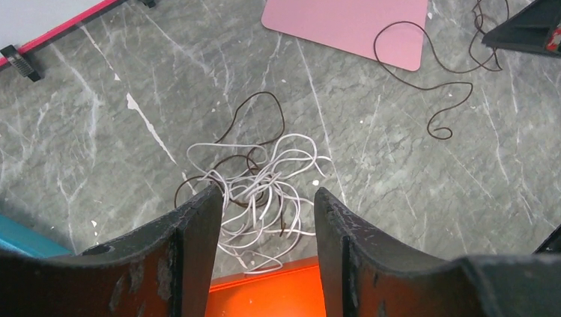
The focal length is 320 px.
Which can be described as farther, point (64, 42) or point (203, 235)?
point (64, 42)

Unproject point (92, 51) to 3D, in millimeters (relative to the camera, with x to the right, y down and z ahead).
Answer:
(-220, -126, 374)

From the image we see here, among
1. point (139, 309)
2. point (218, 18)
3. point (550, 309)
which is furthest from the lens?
point (218, 18)

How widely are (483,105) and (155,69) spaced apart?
0.42 metres

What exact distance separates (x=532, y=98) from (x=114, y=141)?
0.54 meters

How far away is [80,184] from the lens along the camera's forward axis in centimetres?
33.8

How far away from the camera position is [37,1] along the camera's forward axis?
32.5cm

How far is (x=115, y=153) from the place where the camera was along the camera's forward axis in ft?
1.15

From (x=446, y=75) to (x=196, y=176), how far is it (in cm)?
35.2

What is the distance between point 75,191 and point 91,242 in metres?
0.06

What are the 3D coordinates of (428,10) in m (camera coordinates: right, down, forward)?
(0.212, -0.212, 0.455)

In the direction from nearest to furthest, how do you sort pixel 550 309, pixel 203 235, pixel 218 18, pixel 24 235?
pixel 550 309, pixel 203 235, pixel 24 235, pixel 218 18

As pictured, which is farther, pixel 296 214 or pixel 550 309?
pixel 296 214

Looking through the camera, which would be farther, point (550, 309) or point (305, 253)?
point (305, 253)

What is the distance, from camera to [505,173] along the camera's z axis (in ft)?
1.34

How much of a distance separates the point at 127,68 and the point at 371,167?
310 millimetres

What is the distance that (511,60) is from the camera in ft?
1.49

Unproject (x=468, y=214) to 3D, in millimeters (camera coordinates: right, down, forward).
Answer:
(227, 68, 389)

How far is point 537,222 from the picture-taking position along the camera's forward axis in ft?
1.31

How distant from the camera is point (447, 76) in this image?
1.421 feet

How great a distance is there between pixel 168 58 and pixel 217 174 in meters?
0.15

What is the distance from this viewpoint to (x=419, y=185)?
1.279 feet

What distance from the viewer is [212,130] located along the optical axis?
37.1 cm
